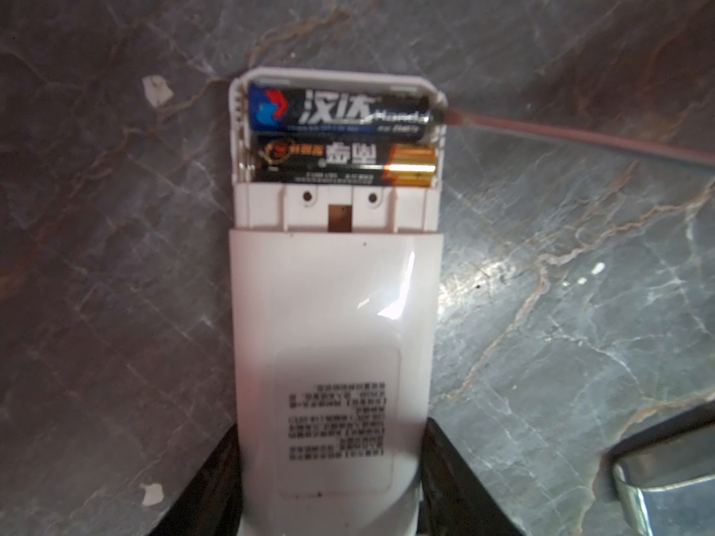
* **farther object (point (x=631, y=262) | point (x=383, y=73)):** point (x=631, y=262)
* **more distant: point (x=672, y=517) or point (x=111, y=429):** point (x=672, y=517)
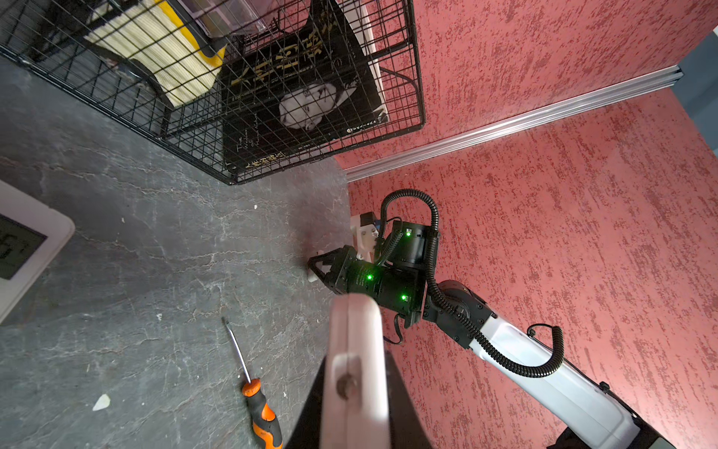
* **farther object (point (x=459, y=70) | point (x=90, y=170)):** point (x=459, y=70)
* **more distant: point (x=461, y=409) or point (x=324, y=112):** point (x=461, y=409)
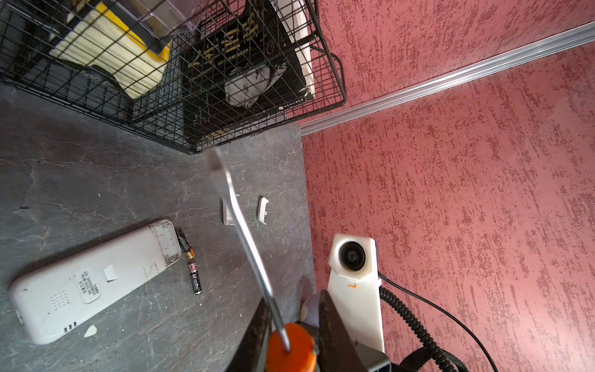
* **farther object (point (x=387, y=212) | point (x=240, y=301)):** point (x=387, y=212)
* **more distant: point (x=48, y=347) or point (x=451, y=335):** point (x=451, y=335)
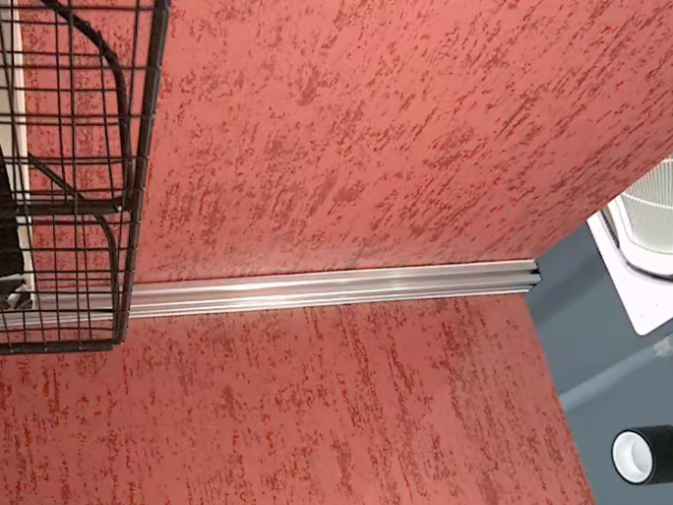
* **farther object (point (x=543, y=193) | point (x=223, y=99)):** point (x=543, y=193)
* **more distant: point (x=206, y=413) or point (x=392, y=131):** point (x=206, y=413)
